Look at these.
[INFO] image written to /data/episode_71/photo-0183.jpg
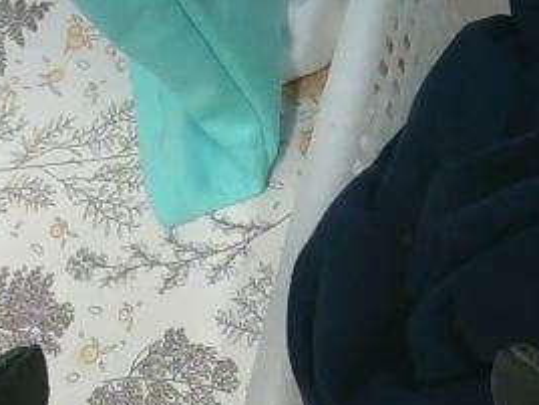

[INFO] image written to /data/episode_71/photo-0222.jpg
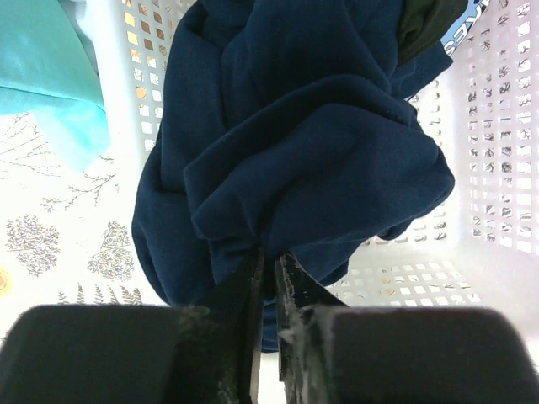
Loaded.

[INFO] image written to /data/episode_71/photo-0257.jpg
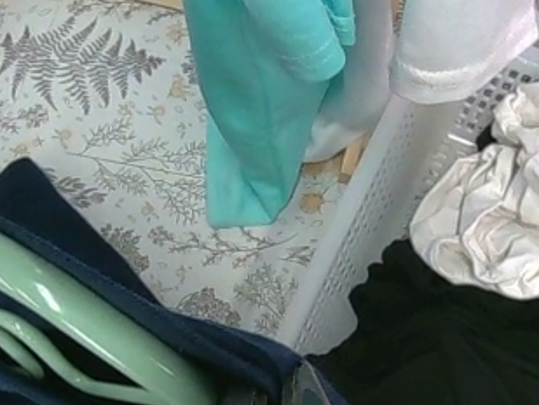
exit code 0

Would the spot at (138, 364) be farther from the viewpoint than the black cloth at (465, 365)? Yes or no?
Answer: no
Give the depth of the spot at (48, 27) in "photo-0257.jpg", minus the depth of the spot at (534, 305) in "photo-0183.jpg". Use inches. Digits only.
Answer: 19.1
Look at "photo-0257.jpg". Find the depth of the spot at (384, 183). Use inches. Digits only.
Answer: 21.5
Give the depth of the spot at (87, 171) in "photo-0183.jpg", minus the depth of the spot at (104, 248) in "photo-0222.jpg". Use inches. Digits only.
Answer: 4.6
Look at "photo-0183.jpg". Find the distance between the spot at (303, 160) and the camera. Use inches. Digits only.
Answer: 15.7
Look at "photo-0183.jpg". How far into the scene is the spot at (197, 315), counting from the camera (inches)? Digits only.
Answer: 15.0
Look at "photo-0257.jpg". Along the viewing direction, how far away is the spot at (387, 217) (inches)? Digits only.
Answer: 22.8
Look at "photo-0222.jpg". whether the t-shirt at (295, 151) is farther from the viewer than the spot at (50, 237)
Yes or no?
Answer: no
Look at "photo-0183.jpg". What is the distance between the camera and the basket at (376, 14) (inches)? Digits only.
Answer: 11.7
